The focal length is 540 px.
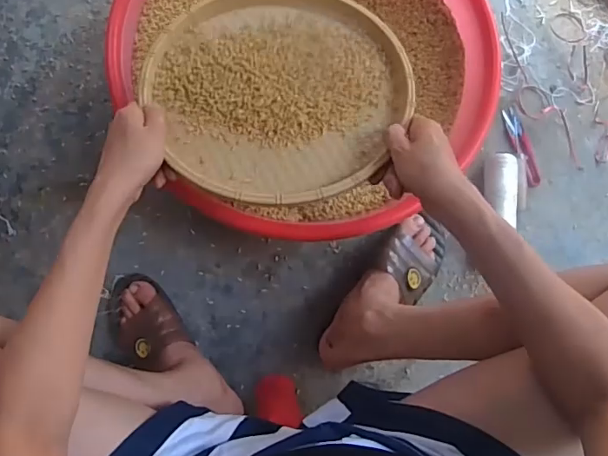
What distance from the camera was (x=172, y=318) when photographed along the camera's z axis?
64.5 centimetres

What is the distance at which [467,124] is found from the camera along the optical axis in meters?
0.598

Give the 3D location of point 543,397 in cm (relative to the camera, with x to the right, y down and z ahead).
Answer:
(20.2, 14.6, 40.4)

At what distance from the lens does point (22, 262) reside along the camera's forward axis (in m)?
0.651

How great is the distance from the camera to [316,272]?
701 millimetres

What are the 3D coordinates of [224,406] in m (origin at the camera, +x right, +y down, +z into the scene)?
(-0.094, 0.213, 0.607)

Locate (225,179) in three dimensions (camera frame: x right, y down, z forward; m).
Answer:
(-0.071, -0.043, 0.477)

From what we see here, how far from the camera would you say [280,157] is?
0.489 m

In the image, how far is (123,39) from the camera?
0.566 m

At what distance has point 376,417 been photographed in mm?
496

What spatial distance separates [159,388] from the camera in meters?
0.541

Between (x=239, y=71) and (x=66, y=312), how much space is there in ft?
0.947

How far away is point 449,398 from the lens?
464 millimetres
